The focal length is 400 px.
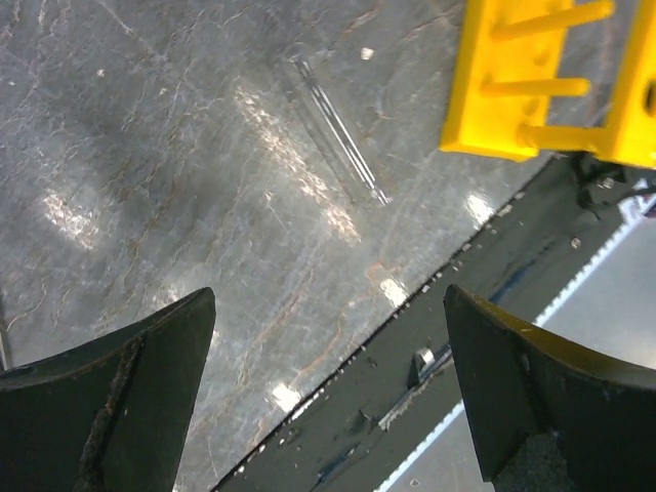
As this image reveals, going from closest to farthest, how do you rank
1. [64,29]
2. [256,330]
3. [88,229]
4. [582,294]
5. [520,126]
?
1. [64,29]
2. [88,229]
3. [256,330]
4. [520,126]
5. [582,294]

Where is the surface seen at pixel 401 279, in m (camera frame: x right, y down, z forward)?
(0.047, 0.022, 0.281)

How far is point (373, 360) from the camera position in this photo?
0.947ft

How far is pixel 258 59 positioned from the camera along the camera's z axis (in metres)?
0.204

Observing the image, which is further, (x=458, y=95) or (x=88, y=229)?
(x=458, y=95)

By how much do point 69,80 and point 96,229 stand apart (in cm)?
6.7

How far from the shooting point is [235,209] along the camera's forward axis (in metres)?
0.220

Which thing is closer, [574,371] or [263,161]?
[574,371]

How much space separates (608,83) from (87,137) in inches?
14.39

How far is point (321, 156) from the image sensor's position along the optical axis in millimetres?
232

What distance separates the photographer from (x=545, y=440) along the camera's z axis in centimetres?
8.0

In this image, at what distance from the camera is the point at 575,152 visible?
316mm

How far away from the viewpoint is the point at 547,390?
0.258ft

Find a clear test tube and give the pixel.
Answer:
(333, 128)

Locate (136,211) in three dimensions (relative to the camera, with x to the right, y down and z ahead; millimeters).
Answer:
(-98, -18, 200)

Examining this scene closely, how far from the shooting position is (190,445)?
247mm

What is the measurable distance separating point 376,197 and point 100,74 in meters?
0.159
